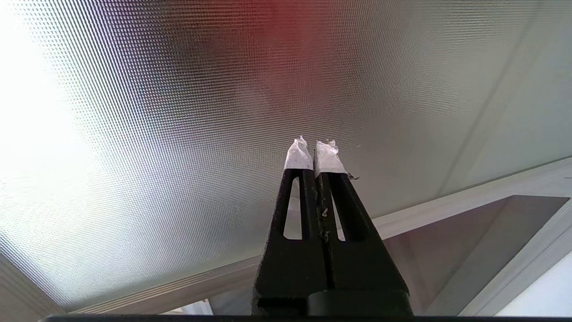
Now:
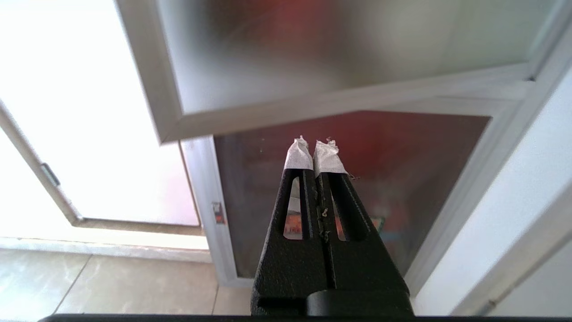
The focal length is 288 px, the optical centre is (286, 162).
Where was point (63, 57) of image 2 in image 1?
out of view
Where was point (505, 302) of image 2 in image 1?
out of view
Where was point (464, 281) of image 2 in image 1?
out of view
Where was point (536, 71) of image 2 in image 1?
out of view
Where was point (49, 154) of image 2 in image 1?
out of view
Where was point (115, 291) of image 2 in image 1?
out of view
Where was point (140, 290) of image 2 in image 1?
out of view
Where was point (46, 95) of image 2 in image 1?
out of view
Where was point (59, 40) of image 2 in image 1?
out of view
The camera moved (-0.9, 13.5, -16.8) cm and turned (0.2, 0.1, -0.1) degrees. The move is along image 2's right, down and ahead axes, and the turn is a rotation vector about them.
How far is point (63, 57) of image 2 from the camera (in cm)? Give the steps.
In image 1: out of view, so can't triangulate
Estimated depth ≈ 71.6 cm
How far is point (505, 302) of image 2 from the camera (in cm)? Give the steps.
In image 1: out of view, so can't triangulate
Estimated depth ≈ 54.8 cm
